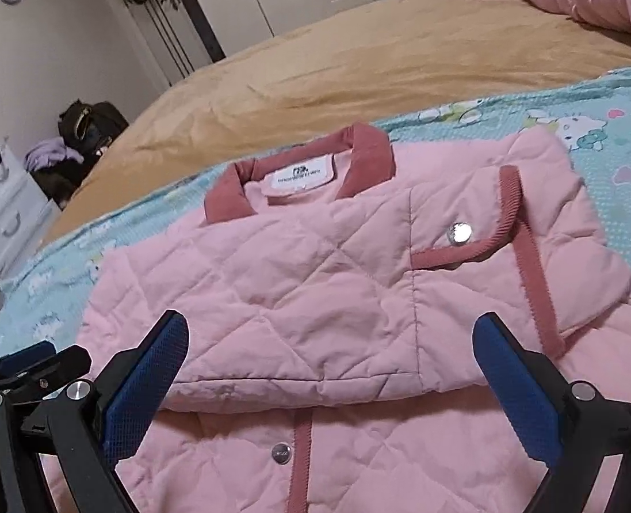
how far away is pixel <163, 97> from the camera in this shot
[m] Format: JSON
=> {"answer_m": 1.339}
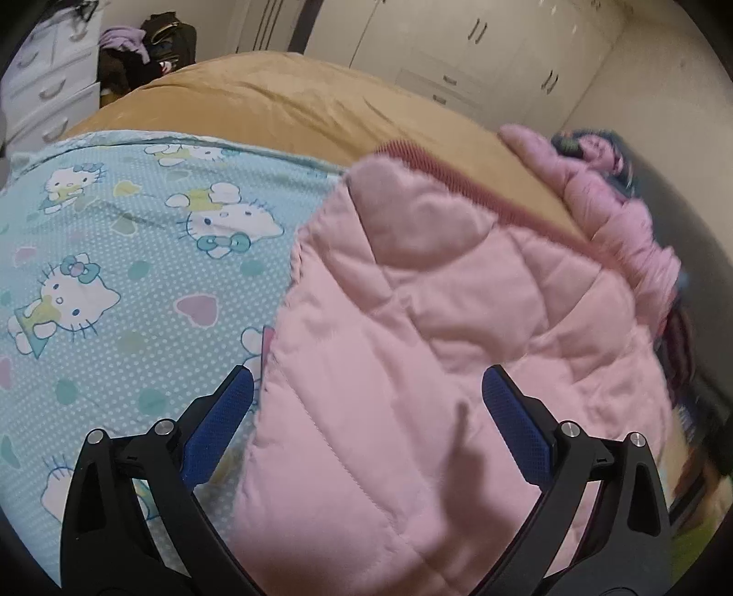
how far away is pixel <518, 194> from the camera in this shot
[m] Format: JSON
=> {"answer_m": 0.699}
